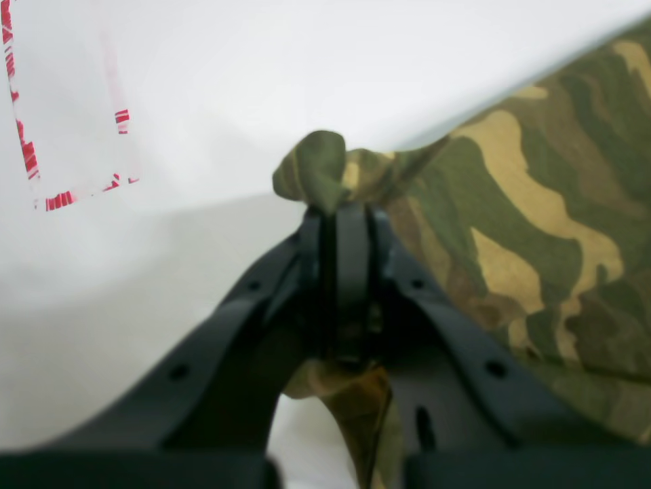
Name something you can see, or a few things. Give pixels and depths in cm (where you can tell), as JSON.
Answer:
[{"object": "T-shirt", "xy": [585, 224]}, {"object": "white table", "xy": [205, 82], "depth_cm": 21.4}]

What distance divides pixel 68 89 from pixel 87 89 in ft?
0.06

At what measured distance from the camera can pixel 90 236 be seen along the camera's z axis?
0.782 feet

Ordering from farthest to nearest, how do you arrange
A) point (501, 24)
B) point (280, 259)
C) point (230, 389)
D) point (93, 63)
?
point (93, 63)
point (501, 24)
point (280, 259)
point (230, 389)

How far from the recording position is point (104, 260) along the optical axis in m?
0.23

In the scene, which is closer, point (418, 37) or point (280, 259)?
point (280, 259)

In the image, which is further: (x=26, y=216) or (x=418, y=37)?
(x=26, y=216)

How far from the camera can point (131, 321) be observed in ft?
0.73

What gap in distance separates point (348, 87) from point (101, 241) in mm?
176

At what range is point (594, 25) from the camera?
147 mm

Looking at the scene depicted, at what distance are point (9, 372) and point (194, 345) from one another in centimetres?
28.0

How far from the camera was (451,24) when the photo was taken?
167 millimetres

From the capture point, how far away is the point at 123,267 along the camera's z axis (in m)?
0.23

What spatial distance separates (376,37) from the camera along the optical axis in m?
0.18

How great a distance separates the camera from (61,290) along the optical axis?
24.5cm

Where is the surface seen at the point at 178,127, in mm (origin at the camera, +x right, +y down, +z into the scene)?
(-85, -68, 219)

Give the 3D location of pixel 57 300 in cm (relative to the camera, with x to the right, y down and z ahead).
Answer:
(-17.4, 3.7, 24.6)

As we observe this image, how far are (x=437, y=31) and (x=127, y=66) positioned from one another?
189mm
